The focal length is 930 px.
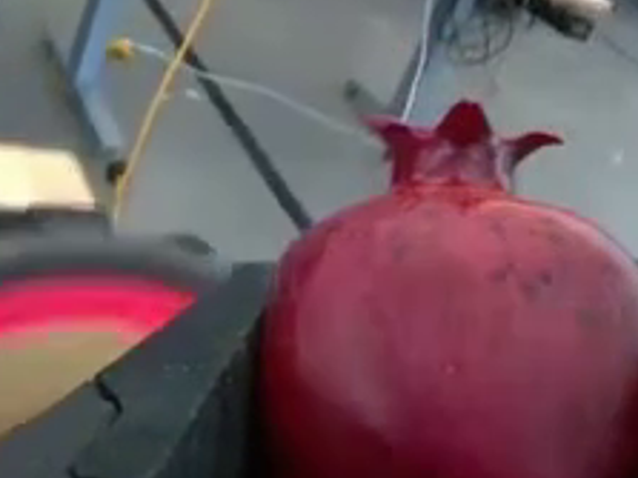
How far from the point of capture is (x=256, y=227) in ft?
8.181

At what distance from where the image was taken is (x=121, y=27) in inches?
124.76

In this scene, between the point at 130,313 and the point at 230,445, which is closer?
the point at 230,445

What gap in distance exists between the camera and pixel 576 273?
89mm

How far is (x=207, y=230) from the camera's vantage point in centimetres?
238.9

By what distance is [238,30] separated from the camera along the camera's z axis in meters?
3.599

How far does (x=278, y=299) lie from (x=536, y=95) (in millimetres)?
4457

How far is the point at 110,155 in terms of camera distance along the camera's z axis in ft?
8.000

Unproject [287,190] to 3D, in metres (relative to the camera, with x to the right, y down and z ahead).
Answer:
(-0.090, -0.149, 2.728)

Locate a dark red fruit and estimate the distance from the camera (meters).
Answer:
(464, 382), 0.084 meters

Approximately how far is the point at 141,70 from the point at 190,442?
300.4 centimetres

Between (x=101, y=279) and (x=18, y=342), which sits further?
(x=101, y=279)

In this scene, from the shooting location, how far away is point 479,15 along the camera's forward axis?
3.025m

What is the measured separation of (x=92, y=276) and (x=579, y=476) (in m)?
0.268

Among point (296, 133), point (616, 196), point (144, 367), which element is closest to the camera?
point (144, 367)

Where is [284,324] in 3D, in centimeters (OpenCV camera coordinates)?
(-0.3, 0.8, 9.2)

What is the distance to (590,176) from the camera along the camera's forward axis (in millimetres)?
3806

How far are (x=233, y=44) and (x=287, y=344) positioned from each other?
3.485 meters
